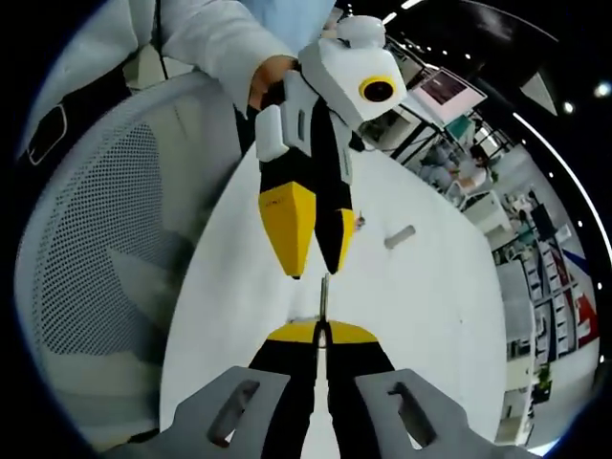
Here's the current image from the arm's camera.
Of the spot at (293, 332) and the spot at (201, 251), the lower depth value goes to the spot at (293, 332).
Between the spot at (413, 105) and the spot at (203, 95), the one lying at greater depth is the spot at (413, 105).
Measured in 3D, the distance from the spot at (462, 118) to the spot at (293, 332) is 196.2cm.
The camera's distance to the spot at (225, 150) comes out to 26.8cm.
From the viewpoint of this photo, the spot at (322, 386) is 20.0cm away.
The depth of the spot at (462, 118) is 118.2cm.
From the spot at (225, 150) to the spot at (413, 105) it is 62.1cm.
